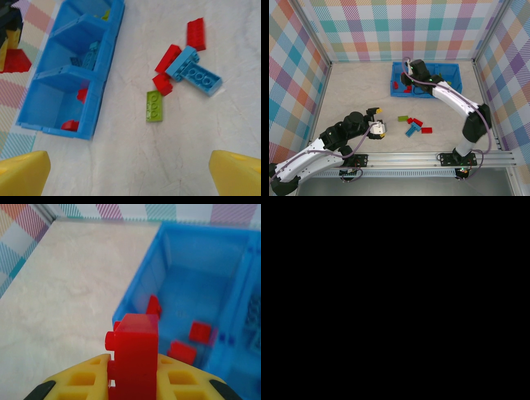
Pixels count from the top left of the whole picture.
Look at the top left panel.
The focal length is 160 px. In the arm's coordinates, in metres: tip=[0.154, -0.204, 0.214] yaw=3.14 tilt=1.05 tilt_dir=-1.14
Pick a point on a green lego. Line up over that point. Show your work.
Green lego: at (154, 106)
Where the gripper would land: (208, 168)
Gap right in the picture ~ -0.076 m
Gap up in the picture ~ 0.117 m
Picture right, in the arm's axes = (cos(yaw), sin(yaw)) = (cos(3.14), sin(3.14)) = (-1.000, 0.002)
Picture up, in the arm's axes = (-sin(yaw), cos(yaw)) = (-0.002, -1.000)
Move = gap right * picture right + gap up * picture up = -0.076 * (-1.000, 0.002) + 0.117 * (-0.002, -1.000) = (0.076, -0.117) m
Target = tip + move = (0.154, -0.204) + (0.076, -0.117) = (0.230, -0.321) m
Distance to move = sqrt(0.076**2 + (-0.117)**2) = 0.140 m
Lined up before the move (within 0.02 m)? 0.140 >= 0.02, so no
